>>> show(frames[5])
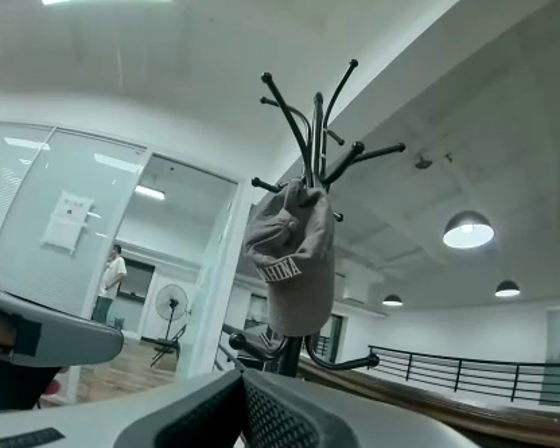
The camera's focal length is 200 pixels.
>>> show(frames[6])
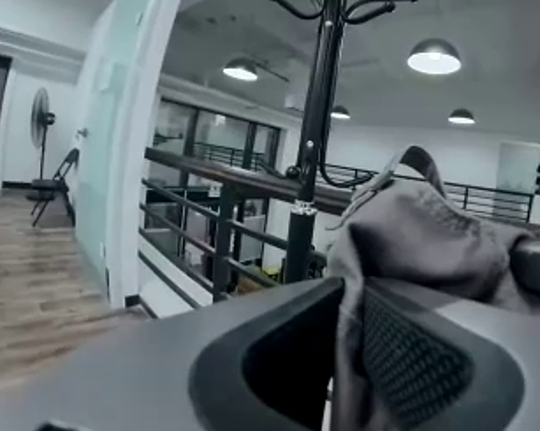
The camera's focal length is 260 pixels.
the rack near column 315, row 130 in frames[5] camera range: 0.51 m.
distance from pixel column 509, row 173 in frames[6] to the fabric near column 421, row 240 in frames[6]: 6.59 m.
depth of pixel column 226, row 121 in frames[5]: 2.19 m.
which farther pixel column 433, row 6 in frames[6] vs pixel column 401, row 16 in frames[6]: Pixel column 401, row 16 in frames[6].
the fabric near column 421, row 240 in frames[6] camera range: 0.10 m.
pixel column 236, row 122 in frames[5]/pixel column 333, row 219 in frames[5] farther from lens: Pixel column 236, row 122 in frames[5].
